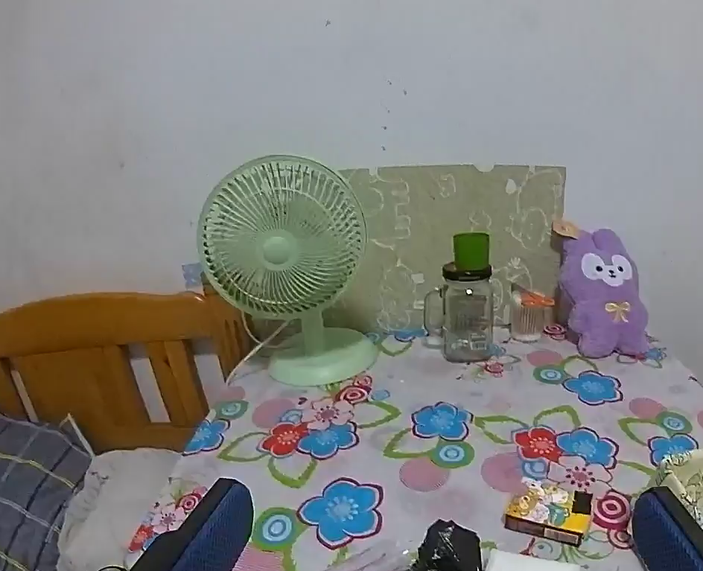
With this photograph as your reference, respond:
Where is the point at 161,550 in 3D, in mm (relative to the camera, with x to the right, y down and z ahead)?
(-42, 51, 76)

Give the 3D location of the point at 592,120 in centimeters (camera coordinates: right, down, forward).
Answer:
(38.7, -29.4, 66.4)

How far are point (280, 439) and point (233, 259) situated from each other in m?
0.23

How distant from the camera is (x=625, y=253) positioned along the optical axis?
66.5 centimetres

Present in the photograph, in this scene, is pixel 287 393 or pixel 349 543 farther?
pixel 287 393

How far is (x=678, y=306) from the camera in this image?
2.385 ft

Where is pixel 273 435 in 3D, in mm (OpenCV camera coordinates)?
(-100, 180, 539)

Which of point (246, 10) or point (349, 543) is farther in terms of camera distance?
point (246, 10)

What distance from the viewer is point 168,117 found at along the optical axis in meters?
0.74

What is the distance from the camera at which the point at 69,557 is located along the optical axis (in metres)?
0.47

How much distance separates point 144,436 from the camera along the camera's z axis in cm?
91.5

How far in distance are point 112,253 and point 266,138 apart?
15.00 inches

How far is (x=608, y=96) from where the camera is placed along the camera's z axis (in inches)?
25.46

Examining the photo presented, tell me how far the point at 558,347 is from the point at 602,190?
0.29 metres

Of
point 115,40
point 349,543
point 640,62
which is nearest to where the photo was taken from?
point 349,543

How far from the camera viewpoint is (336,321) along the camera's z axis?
82.2cm

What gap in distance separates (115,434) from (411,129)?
88.8 cm

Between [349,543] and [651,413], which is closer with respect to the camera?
[349,543]

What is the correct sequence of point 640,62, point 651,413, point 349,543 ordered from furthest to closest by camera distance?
point 640,62 > point 651,413 > point 349,543

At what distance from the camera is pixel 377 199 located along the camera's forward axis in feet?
2.47

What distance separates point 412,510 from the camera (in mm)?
390

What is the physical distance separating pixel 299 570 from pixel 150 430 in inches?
27.61

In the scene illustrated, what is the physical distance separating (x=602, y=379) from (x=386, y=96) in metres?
0.55
